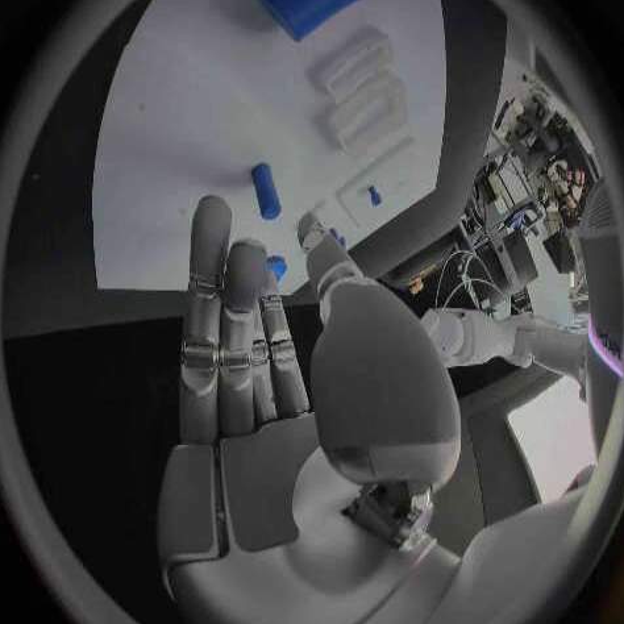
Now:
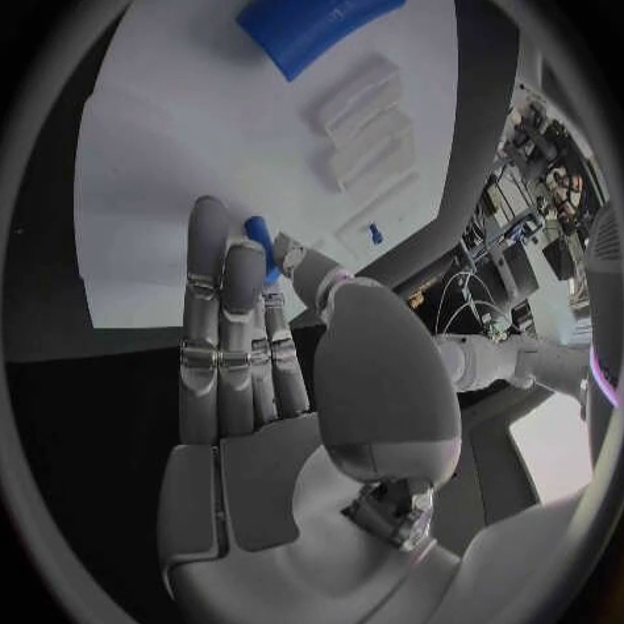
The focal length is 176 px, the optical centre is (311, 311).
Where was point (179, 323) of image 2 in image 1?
[185, 290]
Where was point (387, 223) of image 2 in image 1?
[386, 186]
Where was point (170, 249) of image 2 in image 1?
[178, 198]
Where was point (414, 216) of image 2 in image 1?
[412, 184]
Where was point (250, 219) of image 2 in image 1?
[257, 166]
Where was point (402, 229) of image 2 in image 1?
[400, 198]
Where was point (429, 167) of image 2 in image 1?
[425, 133]
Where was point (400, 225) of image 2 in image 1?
[399, 192]
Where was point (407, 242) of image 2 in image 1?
[406, 215]
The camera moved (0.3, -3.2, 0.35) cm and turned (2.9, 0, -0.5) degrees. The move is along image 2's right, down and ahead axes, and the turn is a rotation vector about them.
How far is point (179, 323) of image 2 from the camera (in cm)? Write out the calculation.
Same point in image 1: (185, 290)
Lens distortion: too large to triangulate
Depth ≈ 21.0 cm
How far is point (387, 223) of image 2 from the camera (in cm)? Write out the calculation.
Same point in image 1: (386, 186)
Lens distortion: too large to triangulate
Depth ≈ 22.6 cm
